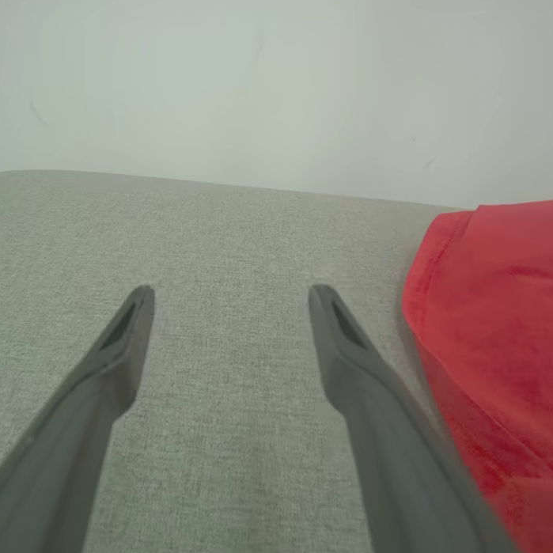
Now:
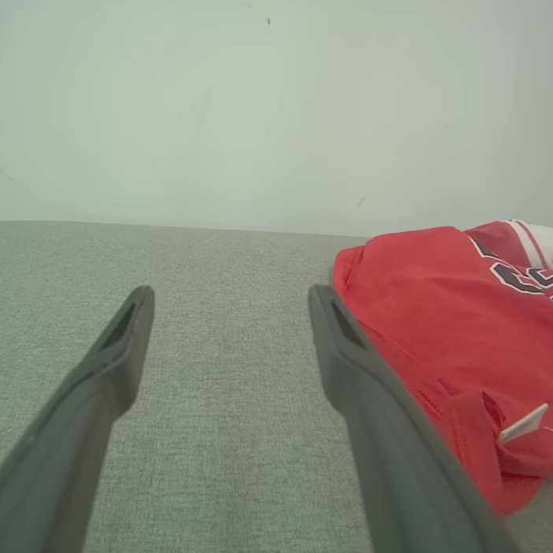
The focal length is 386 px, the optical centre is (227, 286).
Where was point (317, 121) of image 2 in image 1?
[391, 66]
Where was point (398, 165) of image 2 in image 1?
[480, 123]
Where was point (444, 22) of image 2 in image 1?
out of view
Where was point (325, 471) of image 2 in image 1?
hidden
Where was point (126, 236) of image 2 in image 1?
[169, 191]
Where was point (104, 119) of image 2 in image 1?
[149, 59]
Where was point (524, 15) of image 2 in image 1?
out of view
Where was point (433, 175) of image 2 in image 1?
[520, 137]
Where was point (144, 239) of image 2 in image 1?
[189, 194]
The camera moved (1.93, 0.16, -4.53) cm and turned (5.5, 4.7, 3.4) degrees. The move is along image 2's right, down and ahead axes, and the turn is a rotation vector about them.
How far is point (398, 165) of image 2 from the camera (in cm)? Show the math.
Match in image 1: (480, 123)
Lens distortion: too large to triangulate
Depth by eye ≈ 62.2 cm
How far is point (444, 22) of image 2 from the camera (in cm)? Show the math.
Match in image 1: out of view, so can't triangulate
Depth by eye ≈ 53.1 cm
